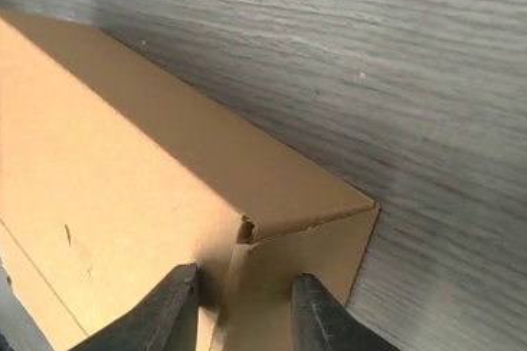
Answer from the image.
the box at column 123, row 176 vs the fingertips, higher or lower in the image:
higher
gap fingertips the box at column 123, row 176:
2.0 inches
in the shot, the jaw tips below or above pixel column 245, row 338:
above
